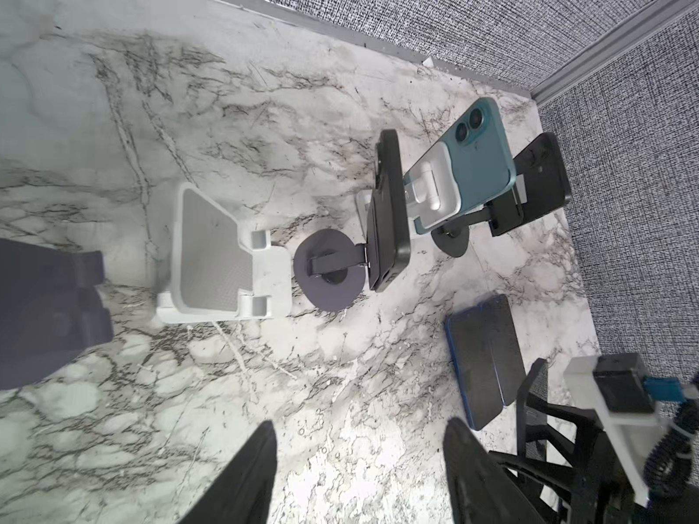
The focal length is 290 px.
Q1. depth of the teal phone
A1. ~23.6 cm.

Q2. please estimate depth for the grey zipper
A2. This image doesn't seem to have a grey zipper in it.

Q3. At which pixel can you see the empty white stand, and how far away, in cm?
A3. (218, 253), 18.5 cm

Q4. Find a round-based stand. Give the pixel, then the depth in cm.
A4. (332, 270), 28.7 cm

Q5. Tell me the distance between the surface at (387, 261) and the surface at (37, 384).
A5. ~24.6 cm.

